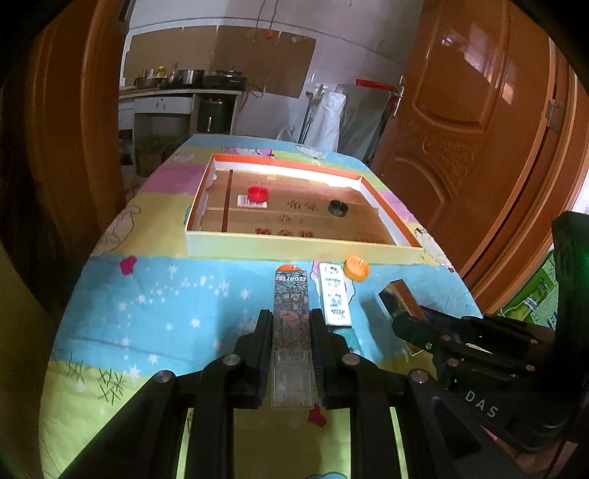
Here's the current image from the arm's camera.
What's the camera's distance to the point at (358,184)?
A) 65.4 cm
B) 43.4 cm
B
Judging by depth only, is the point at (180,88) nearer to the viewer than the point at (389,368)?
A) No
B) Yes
A
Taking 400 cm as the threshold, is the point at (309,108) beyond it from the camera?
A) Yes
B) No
B
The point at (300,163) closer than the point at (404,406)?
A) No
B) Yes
A
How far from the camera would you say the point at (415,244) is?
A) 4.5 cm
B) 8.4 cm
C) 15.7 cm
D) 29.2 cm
D
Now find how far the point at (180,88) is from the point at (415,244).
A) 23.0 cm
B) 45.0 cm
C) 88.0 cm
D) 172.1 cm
D
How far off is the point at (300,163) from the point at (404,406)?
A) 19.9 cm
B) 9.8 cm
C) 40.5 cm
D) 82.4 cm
C
